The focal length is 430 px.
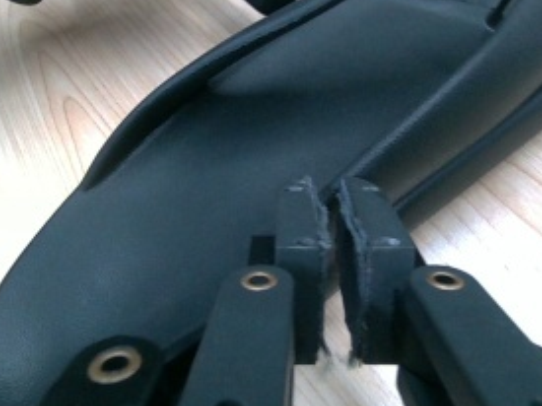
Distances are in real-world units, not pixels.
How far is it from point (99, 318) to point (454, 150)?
0.12 m

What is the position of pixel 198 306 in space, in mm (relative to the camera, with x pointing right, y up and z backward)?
(-19, -28, -116)

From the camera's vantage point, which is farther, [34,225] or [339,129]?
[34,225]

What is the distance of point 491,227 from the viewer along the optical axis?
14.5 centimetres

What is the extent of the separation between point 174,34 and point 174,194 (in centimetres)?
12.1

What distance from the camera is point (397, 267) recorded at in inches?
2.95

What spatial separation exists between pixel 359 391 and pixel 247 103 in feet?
0.35

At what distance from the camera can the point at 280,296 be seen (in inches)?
2.62

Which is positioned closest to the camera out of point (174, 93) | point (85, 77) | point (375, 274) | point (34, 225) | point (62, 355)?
point (375, 274)

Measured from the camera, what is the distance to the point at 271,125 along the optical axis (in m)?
0.16

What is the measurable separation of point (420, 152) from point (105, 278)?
4.14 inches

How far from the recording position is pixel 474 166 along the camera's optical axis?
0.450 feet

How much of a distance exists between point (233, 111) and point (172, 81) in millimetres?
24

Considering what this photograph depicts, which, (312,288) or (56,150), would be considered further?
(56,150)

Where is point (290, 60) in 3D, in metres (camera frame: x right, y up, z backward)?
(0.008, 0.057, -0.169)

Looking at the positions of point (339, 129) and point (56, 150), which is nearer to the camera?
point (339, 129)

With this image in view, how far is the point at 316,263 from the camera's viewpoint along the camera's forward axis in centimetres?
7.7

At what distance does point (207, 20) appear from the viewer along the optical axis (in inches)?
9.10

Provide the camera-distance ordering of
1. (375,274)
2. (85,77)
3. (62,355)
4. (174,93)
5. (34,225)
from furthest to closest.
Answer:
(85,77) > (34,225) > (174,93) > (62,355) > (375,274)

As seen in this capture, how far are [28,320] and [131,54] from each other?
0.490ft

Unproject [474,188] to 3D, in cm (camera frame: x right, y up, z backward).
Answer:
(7.4, 0.5, -15.3)

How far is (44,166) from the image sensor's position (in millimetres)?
208

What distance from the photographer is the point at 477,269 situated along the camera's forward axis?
0.460ft
